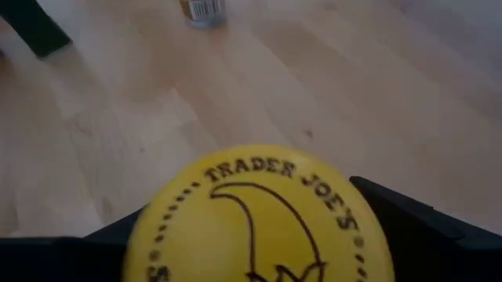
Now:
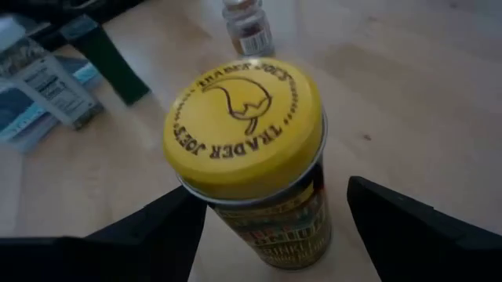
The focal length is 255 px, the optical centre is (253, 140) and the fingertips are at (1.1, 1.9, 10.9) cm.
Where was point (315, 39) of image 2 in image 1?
[271, 16]
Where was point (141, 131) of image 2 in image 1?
[58, 92]
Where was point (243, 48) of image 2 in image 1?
[192, 12]
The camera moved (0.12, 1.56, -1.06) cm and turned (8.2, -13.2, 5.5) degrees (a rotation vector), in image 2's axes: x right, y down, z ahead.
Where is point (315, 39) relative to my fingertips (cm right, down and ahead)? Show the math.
In image 1: (271, 16)
Lens distortion: small
Corrected for the turn = (271, 16) rotated by (-8.2, 13.2, -5.5) degrees = (319, 51)
Shift in y = 51 − 39 = 12 px
Pixels from centre = 51 − 140 = -89 px
Depth = (focal length × move down − pixels from centre × move ahead) ÷ shift = (255 × 1.56 − (-89) × (-1.06)) ÷ 12 = (397.8 − 94.34) ÷ 12 = 303.46 ÷ 12 = 25.3 cm
Right of the camera = (x − centre x) × depth ÷ focal length = (315 − 253) × 25.3 ÷ 255 = 6.2 cm
Down from the camera = (y − centre y) × depth ÷ focal length = (39 − 140) × 25.3 ÷ 255 = -10.0 cm
From the fingertips = (right, down, depth) − fingertips = (6.2, -10.0, 25.3) − (1.1, 1.9, 10.9) = (5.1, -11.9, 14.4) cm
Between the fingers? no
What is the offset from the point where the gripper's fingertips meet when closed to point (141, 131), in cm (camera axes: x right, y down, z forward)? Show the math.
In image 1: (58, 92)
Lens distortion: small
Corrected for the turn = (58, 92) rotated by (-8.2, 13.2, -5.5) degrees = (138, 147)
Shift in y = 147 − 131 = 16 px
Pixels from centre = 147 − 140 = 7 px
Depth = (focal length × move down − pixels from centre × move ahead) ÷ shift = (255 × 1.56 − 7 × (-1.06)) ÷ 16 = (397.8 − (-7.42)) ÷ 16 = 405.22 ÷ 16 = 25.3 cm
Right of the camera = (x − centre x) × depth ÷ focal length = (141 − 253) × 25.3 ÷ 255 = -11.1 cm
Down from the camera = (y − centre y) × depth ÷ focal length = (131 − 140) × 25.3 ÷ 255 = -0.9 cm
From the fingertips = (right, down, depth) − fingertips = (-11.1, -0.9, 25.3) − (1.1, 1.9, 10.9) = (-12.2, -2.8, 14.4) cm
Between the fingers? no
